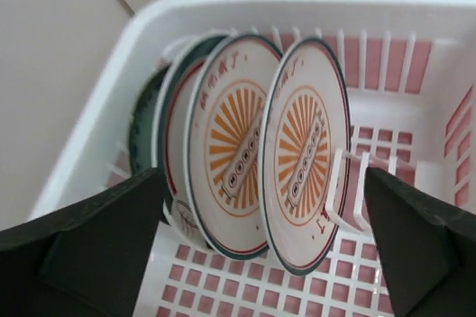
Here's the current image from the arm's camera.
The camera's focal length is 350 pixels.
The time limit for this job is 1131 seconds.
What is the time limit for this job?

1131 seconds.

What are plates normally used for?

Serving and eating food.

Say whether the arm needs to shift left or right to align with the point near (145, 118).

left

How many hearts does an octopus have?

An octopus has three hearts.

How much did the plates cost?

Can't tell from the photo.

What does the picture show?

Several decorated plates stand upright in a white slatted plastic rack, with dark gripper fingers at both sides of the view.

